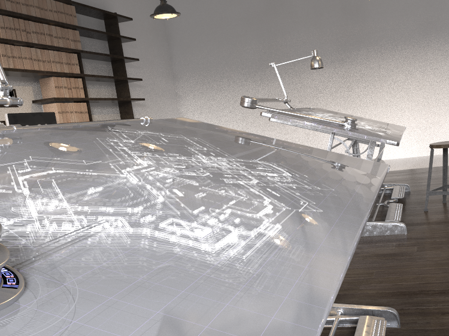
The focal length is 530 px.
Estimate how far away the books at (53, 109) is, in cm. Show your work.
Edge pixels: (43, 110), (62, 110)
Actual span ≈ 20.9 cm
Apparent span = 62 − 43 = 19 px
Distance = focal length × actual span ÷ apparent span = 530 × 20.9 ÷ 19 = 583.0 cm
